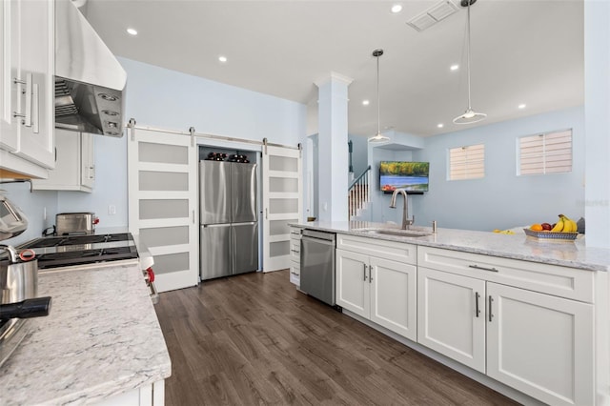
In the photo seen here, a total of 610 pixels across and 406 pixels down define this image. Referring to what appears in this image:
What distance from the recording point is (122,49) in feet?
10.3

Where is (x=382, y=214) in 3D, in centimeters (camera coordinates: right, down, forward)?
(233, 36, 796)

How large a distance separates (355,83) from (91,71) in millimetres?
3739

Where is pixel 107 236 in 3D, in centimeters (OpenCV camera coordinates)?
(-180, 31, 242)

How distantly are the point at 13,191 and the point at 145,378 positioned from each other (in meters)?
2.03

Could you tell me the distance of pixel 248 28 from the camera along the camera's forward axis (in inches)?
110

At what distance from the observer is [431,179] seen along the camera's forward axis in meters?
7.85

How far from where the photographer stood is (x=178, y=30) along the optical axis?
2.83m

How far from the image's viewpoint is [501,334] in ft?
5.32

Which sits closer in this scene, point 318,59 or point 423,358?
point 423,358

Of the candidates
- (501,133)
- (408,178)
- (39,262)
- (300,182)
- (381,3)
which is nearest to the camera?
(39,262)

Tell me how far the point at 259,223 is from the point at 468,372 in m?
3.41

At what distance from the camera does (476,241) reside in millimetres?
1986

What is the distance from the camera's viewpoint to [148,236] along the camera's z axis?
3.50 metres

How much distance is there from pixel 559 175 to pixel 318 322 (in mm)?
6111

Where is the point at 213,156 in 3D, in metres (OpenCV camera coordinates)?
(-1.44, -0.73, 4.17)

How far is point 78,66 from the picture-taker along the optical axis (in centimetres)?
104

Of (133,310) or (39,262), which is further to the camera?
(39,262)

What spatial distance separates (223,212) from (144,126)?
1.57 meters

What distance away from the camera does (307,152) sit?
5.28 meters

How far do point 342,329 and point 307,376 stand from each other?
0.76 metres

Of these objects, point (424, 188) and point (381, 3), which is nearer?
point (381, 3)

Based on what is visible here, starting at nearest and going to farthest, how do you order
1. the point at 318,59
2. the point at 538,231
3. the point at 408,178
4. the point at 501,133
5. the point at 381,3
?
the point at 538,231, the point at 381,3, the point at 318,59, the point at 501,133, the point at 408,178
